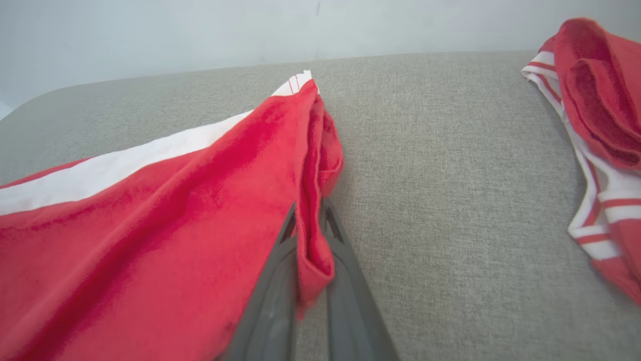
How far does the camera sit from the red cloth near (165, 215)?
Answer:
approximately 0.151 metres
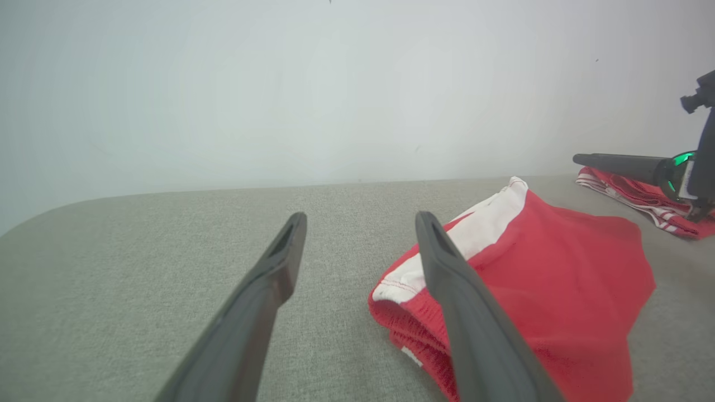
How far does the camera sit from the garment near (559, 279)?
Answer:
approximately 0.254 metres
